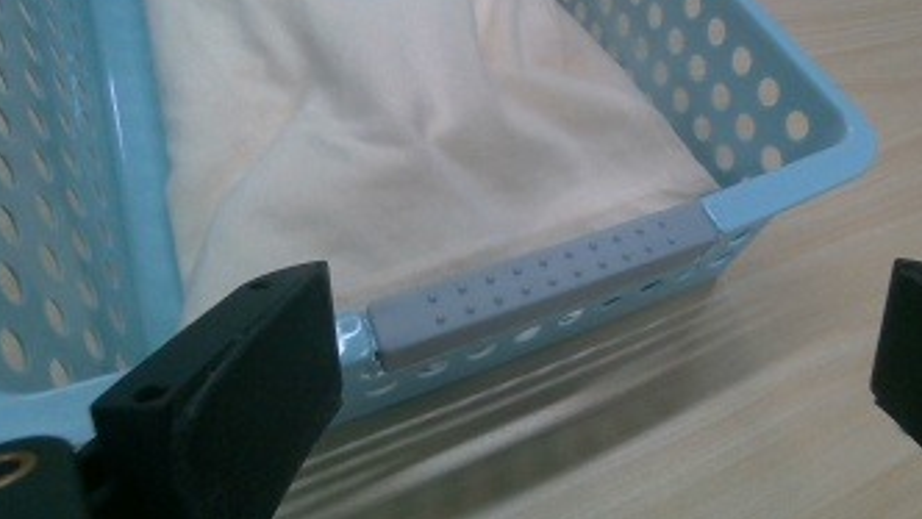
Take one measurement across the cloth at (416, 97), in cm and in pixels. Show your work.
Real span ≈ 17.0 cm
Edges: (167, 132), (618, 69)
Span in pixels = √((618 - 167)² + (132 - 69)²) = 455 px
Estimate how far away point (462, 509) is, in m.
0.176
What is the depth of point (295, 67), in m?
0.215
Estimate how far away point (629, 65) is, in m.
0.252
